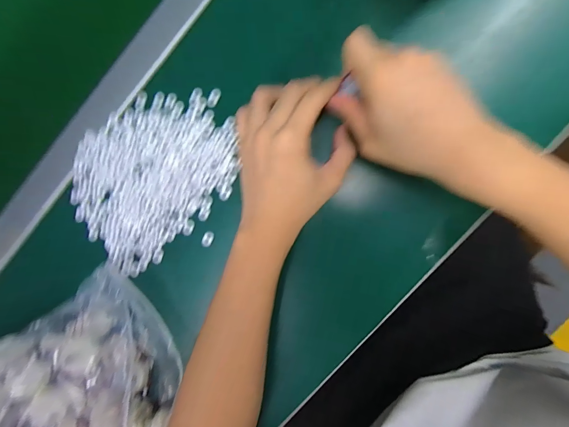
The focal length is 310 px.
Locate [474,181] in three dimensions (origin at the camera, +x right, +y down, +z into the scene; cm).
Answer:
(14.3, -2.4, 23.2)

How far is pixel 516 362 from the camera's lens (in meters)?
0.379

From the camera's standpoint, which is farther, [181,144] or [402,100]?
[181,144]

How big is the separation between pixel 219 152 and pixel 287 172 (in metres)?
0.101

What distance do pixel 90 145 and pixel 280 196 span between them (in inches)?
9.13

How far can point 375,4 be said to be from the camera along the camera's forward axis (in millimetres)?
303

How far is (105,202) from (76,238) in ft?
0.499

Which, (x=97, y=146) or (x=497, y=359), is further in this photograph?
(x=497, y=359)

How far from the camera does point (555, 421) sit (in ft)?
0.882

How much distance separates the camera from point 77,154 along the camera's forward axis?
1.116ft

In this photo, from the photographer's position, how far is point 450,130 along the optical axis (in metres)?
0.220

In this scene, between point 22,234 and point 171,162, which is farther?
point 22,234

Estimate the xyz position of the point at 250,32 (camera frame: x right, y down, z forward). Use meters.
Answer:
(-0.035, -0.188, 0.320)

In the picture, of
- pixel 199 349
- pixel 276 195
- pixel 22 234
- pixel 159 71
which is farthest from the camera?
pixel 22 234

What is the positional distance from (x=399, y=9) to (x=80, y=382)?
47.9cm

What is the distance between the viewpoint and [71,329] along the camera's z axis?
311 mm

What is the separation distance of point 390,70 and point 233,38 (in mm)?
180

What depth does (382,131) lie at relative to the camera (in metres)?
0.241

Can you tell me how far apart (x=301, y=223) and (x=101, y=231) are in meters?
0.225

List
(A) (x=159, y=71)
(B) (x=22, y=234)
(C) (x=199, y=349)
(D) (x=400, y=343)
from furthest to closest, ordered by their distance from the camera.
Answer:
(D) (x=400, y=343) → (B) (x=22, y=234) → (A) (x=159, y=71) → (C) (x=199, y=349)

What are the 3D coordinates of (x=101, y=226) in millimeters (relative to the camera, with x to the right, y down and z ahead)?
(-201, 14, 339)

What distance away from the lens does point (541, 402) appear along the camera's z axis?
0.295 m

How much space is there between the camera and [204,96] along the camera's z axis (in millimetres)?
321
